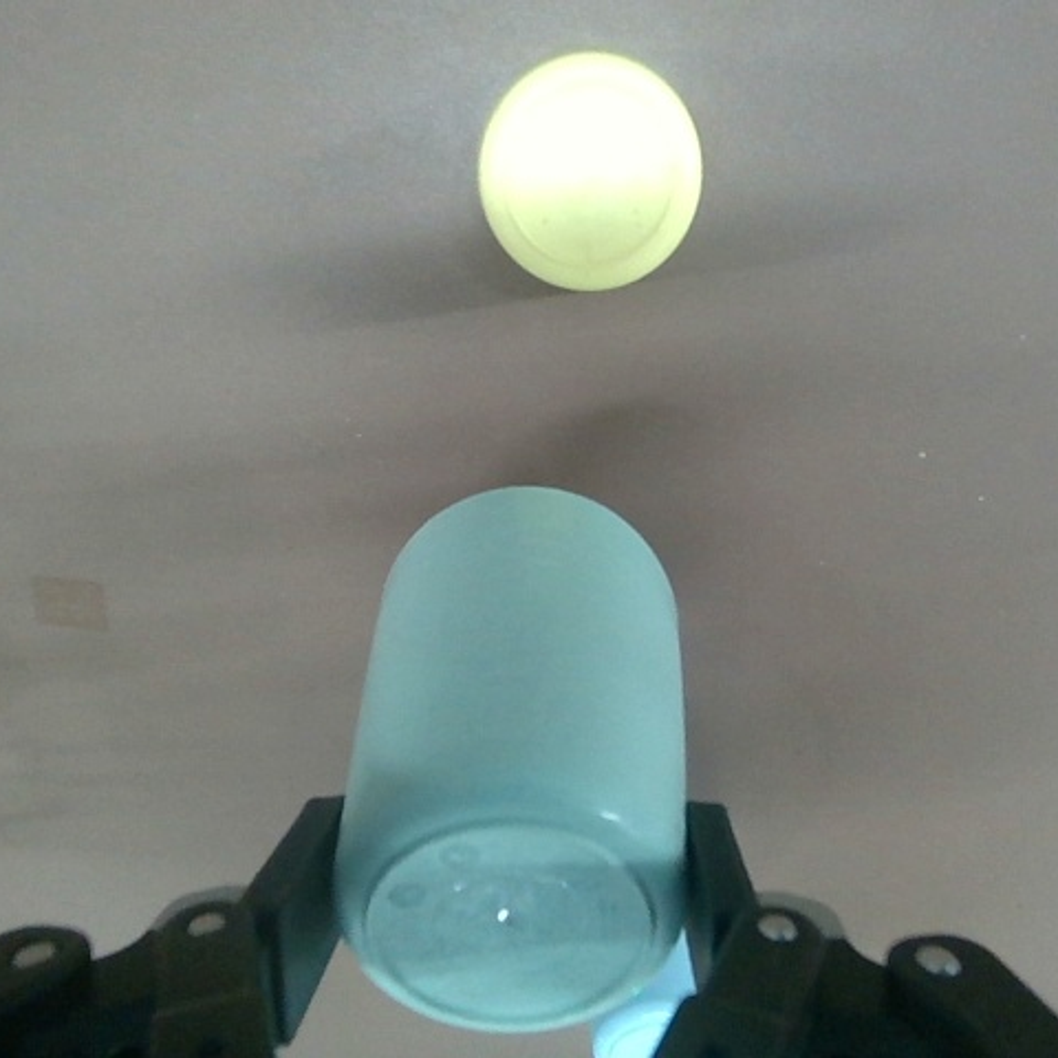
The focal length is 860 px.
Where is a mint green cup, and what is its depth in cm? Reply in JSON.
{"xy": [523, 728], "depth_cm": 13.2}
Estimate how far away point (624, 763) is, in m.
0.13
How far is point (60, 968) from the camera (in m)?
0.10
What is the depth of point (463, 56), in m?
0.28
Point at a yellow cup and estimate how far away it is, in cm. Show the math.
Position in the image: (594, 170)
Edges: (477, 171), (702, 171)
Apparent size = 702 − 477 = 225 px
True size ≈ 5.7 cm
Distance = focal length × true size ÷ apparent size = 860 × 5.7 ÷ 225 = 21.8 cm
